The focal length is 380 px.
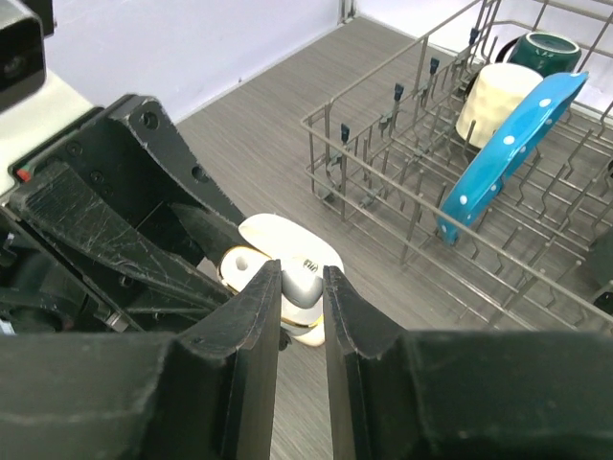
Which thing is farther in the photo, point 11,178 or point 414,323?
point 414,323

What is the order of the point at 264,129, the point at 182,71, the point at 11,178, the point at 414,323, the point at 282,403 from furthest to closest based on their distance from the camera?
the point at 182,71, the point at 264,129, the point at 414,323, the point at 282,403, the point at 11,178

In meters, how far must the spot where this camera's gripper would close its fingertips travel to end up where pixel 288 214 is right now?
0.370

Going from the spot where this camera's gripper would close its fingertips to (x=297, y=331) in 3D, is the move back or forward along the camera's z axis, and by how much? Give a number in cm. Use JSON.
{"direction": "forward", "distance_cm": 2.4}

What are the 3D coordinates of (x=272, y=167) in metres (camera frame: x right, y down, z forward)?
(-0.054, -0.094, 0.567)

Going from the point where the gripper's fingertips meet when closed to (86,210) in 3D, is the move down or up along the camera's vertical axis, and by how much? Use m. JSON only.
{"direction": "up", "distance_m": 0.026}

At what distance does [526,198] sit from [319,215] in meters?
0.281

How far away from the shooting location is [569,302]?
42.5cm

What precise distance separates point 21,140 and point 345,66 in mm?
642

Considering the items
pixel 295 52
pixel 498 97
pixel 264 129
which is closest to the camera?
pixel 498 97

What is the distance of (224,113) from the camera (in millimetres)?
644

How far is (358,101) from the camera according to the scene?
0.642 m

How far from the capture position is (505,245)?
17.82 inches

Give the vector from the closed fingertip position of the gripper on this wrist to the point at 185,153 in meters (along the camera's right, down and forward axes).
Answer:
(-0.056, -0.054, 0.029)

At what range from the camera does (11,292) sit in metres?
0.308

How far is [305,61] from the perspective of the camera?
2.350 ft

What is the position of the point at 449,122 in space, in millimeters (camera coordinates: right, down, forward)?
(216, -164, 569)

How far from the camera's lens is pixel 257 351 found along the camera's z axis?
7.6 cm

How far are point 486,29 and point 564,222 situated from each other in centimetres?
35.5

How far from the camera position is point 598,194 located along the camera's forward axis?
1.626ft

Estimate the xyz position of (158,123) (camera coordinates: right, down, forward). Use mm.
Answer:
(-68, -49, 171)

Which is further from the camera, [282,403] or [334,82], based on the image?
[334,82]

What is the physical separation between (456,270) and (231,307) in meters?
0.409

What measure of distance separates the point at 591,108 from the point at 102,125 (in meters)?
0.713

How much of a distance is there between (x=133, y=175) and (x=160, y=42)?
537mm

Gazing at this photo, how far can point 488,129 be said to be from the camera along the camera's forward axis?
0.478m

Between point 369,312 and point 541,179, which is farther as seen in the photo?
point 541,179
